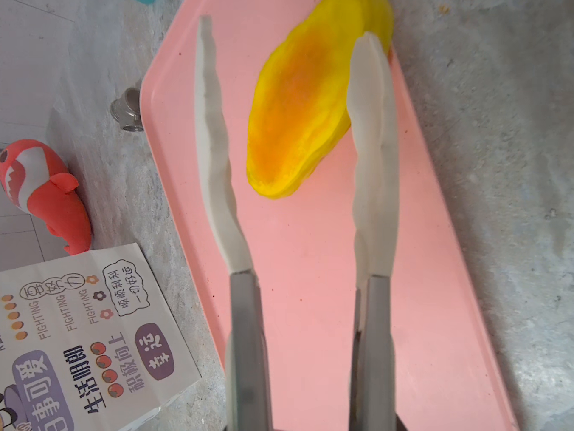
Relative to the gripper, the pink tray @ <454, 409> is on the right.
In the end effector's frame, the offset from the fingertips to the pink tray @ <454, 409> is 8.9 cm to the right, 6.9 cm down and 5.6 cm forward.
